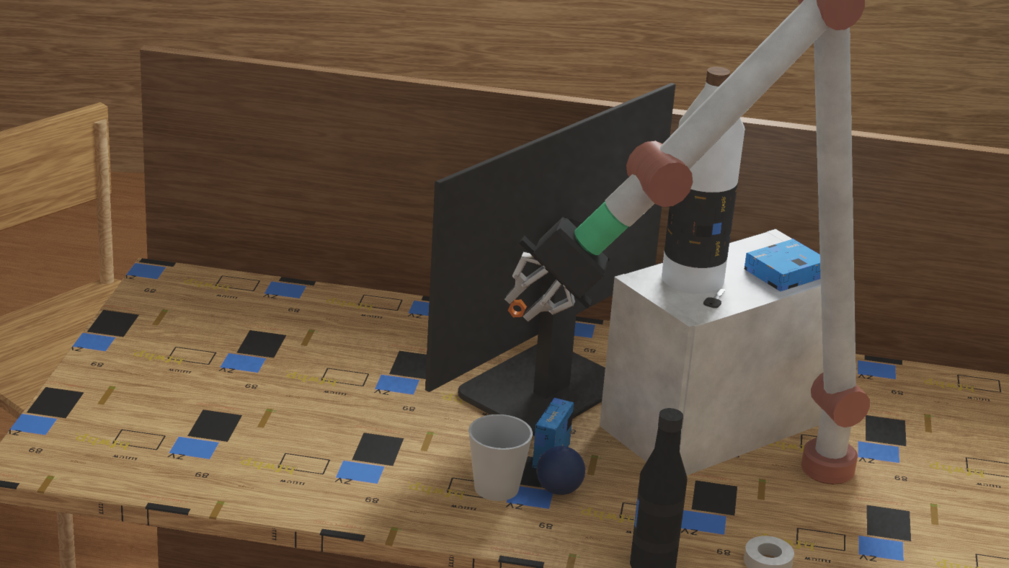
How far is the bottle at (x=661, y=498) away from the nut at (x=516, y=313) (metres)? A rough figure will do.
~0.3 m.
Between the surface at (x=267, y=190) and the surface at (x=433, y=360), how far is it (metres)? A rough figure will do.
~0.6 m.
Say the depth of the surface at (x=648, y=437). Answer in metres. A rough figure will do.
~2.6 m.
How far does the surface at (x=556, y=442) lie from the point of view of this shot (metres)? A rough figure will do.
~2.5 m.
What's the 3D distance the surface at (x=583, y=387) to the surface at (x=725, y=485) (metres)? A rough figure will do.
~0.3 m.
Camera-to-bottle at (x=661, y=498) range (metres)? A rough figure will do.
~2.3 m.
